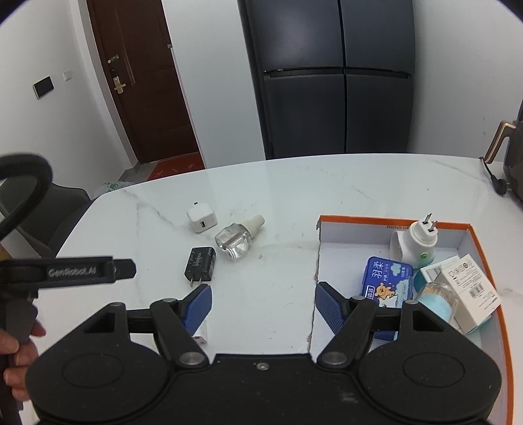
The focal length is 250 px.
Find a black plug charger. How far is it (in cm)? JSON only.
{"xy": [200, 264], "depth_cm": 31.4}
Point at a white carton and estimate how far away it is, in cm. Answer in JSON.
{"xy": [467, 288], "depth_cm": 18.3}
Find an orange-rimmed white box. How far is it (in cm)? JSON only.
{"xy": [343, 235], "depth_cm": 31.5}
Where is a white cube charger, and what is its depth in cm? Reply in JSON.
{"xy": [202, 221], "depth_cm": 37.8}
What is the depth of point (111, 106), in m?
1.77
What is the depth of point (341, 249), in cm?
31.9
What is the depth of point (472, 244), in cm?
24.1
